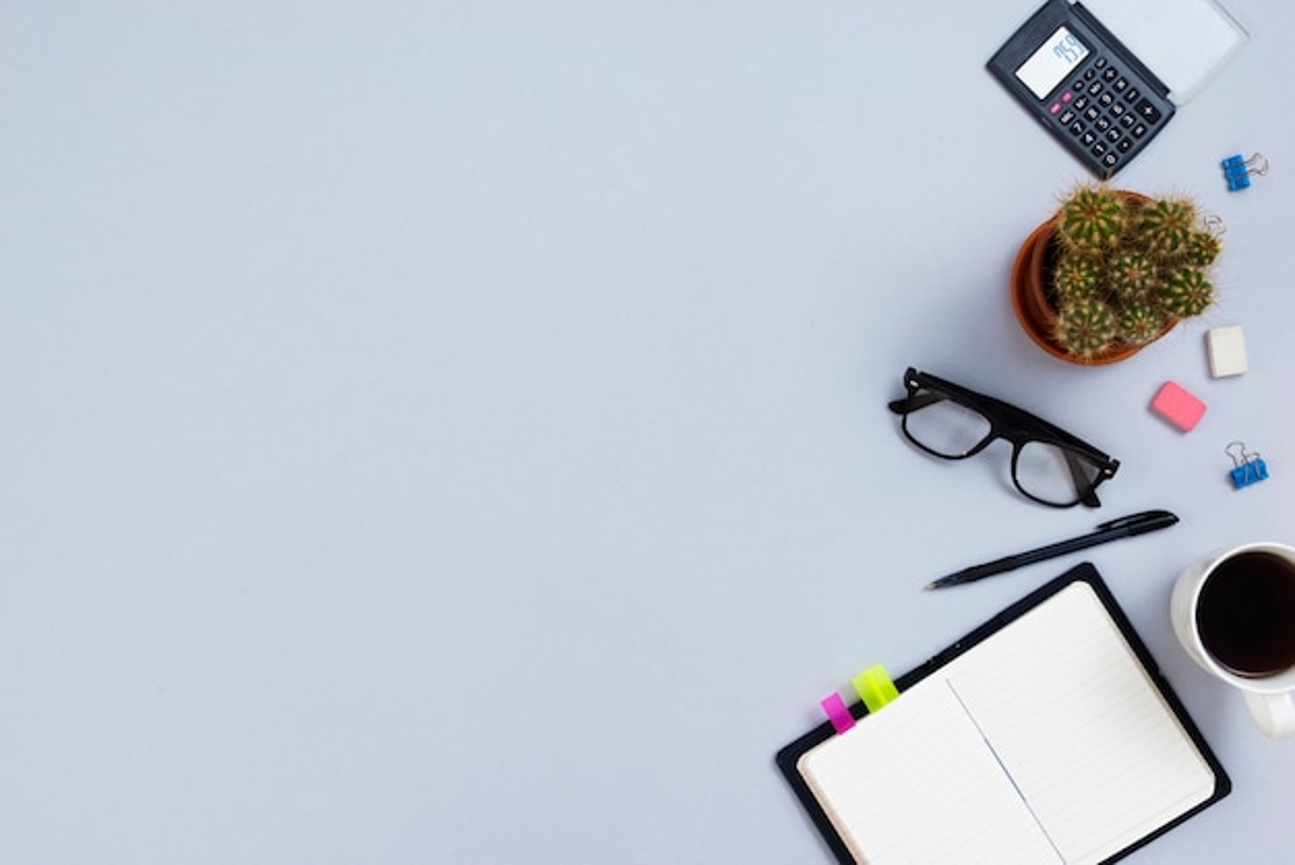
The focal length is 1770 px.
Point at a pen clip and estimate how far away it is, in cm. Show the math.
Pixel: (1138, 520)
Edge pixels: (1097, 528), (1173, 516)
Size in the image = √((1173 − 1097)² + (528 − 516)²) = 77 px
Physical size ≈ 4.5 cm
Distance = focal length × physical size ÷ size in the image = 1770 × 4.5 ÷ 77 = 103.4 cm
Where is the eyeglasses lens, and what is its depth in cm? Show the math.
Pixel: (944, 425)
Edge pixels: (905, 414), (983, 439)
Size in the image = √((983 − 905)² + (439 − 414)²) = 82 px
Physical size ≈ 4.8 cm
Distance = focal length × physical size ÷ size in the image = 1770 × 4.8 ÷ 82 = 103.6 cm
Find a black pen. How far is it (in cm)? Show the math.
Pixel: (1064, 547)
Edge pixels: (927, 586), (1173, 516)
Size in the image = √((1173 − 927)² + (586 − 516)²) = 256 px
Physical size ≈ 14.7 cm
Distance = focal length × physical size ÷ size in the image = 1770 × 14.7 ÷ 256 = 101.6 cm
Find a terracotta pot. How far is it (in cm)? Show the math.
Pixel: (1043, 305)
Edge pixels: (1020, 245), (1097, 365)
Size in the image = √((1097 − 1020)² + (365 − 245)²) = 143 px
Physical size ≈ 8.0 cm
Distance = focal length × physical size ÷ size in the image = 1770 × 8.0 ÷ 143 = 99.0 cm
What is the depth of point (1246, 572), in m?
0.99
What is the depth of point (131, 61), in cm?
104.2
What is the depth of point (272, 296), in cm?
104.0
